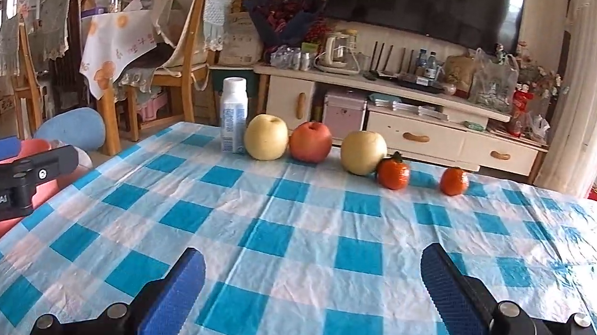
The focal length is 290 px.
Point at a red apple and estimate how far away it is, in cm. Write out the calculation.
Position in the image: (310, 140)
Opposite edges: (289, 142), (332, 142)
Apparent span = 332 - 289 = 43 px
Physical span ≈ 7.5 cm
Distance = focal length * physical span / apparent span = 290 * 7.5 / 43 = 50.6 cm
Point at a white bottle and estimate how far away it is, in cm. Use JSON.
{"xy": [233, 113], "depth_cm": 48.8}
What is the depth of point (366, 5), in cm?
147.1
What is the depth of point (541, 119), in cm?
127.5
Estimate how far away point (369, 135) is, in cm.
48.0
